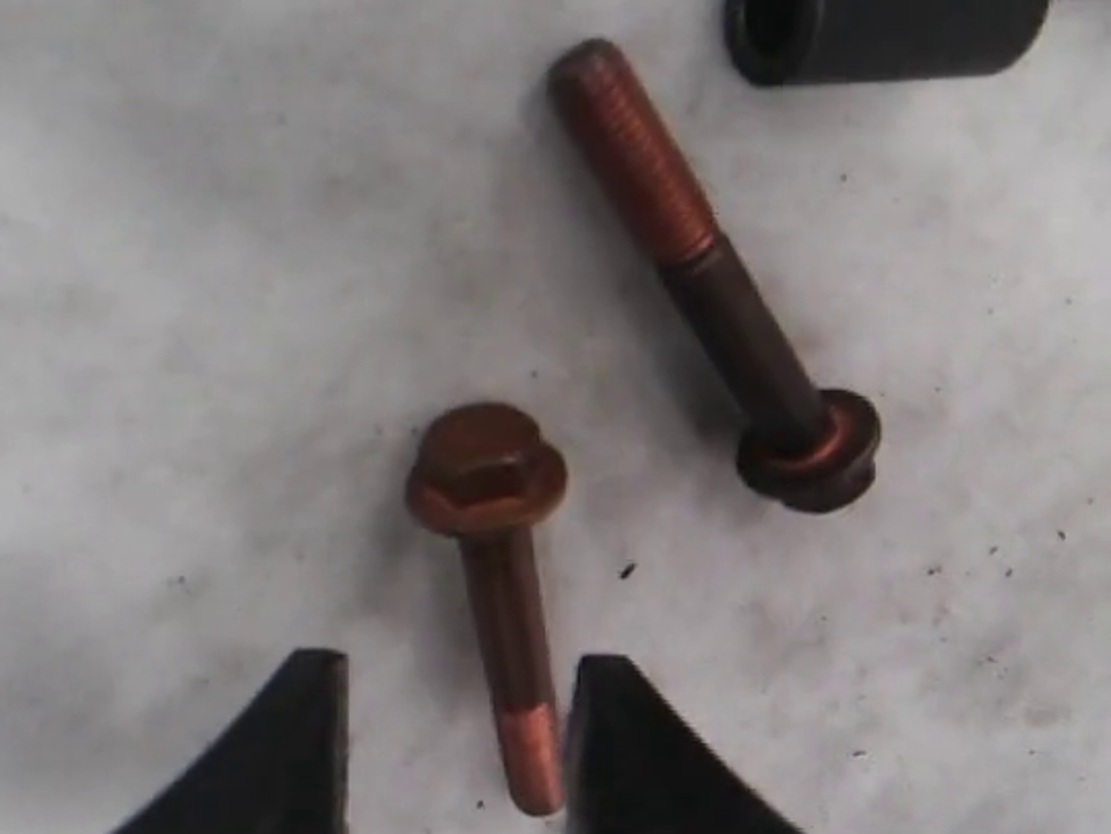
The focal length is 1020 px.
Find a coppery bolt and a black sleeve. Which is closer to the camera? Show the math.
Coppery bolt: at (492, 576), depth ≈ 13.9 cm
Black sleeve: at (886, 31), depth ≈ 11.7 cm
Depths: 11.7 < 13.9
Closer to the camera: black sleeve
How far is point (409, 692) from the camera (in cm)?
15.4
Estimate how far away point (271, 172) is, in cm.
11.5
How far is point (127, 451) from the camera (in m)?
0.122
